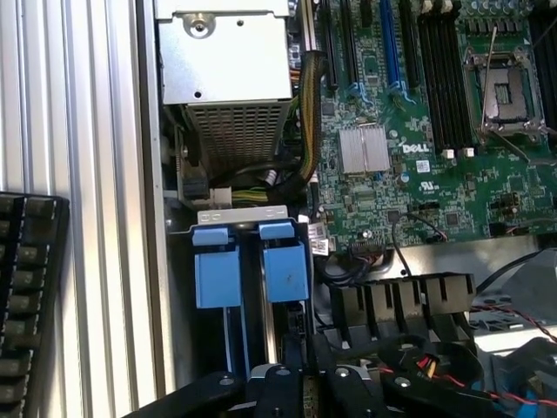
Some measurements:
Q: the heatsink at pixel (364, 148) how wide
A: 44 mm
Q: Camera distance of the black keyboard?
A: 279 mm
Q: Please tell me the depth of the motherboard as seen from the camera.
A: 322 mm
